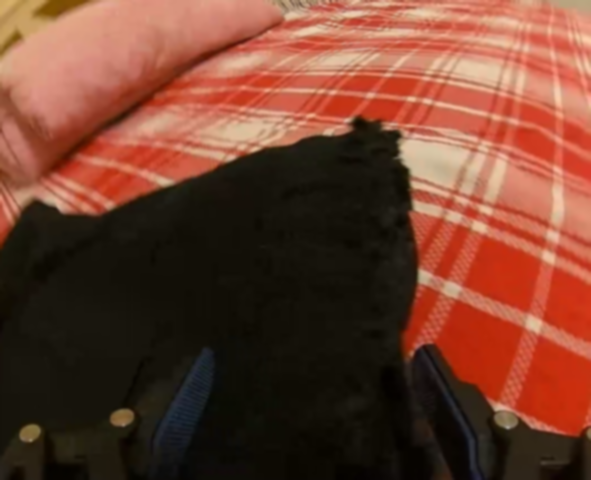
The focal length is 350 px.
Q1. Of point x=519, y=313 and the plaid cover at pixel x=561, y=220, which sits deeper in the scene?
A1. the plaid cover at pixel x=561, y=220

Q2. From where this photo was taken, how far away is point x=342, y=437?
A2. 8.9 cm

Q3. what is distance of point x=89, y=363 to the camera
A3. 12.5 cm

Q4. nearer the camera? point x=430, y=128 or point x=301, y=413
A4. point x=301, y=413

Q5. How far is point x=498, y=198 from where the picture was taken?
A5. 15.2 cm

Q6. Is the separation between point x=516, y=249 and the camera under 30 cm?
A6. yes

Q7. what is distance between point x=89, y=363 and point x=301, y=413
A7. 9.7 cm

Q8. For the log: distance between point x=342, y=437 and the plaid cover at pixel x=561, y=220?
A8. 14.2 cm

